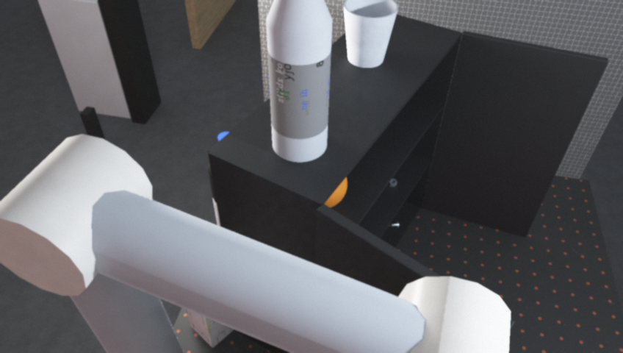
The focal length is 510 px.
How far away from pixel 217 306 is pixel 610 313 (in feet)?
3.194

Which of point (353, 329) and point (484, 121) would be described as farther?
point (484, 121)

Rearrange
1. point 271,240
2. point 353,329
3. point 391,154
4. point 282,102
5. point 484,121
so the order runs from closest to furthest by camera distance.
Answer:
point 353,329, point 282,102, point 271,240, point 391,154, point 484,121

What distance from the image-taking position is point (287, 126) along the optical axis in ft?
2.146

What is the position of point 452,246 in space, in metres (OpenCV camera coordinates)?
(0.329, 0.164, 1.200)

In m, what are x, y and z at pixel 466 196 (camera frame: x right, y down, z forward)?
(0.363, 0.047, 1.205)

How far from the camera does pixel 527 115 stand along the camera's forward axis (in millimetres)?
1012

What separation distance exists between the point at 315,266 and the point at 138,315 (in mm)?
225

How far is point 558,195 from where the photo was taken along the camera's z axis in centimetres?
132.4

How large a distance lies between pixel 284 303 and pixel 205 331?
24.39 inches

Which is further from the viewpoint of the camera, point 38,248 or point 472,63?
point 472,63

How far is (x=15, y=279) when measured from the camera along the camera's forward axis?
2.011 metres

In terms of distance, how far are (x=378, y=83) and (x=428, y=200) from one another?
1.663 feet

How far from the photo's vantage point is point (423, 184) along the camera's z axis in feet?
4.019

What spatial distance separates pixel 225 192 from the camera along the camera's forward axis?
74.0cm

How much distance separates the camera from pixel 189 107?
111.67 inches

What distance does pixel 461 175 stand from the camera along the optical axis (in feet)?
3.835
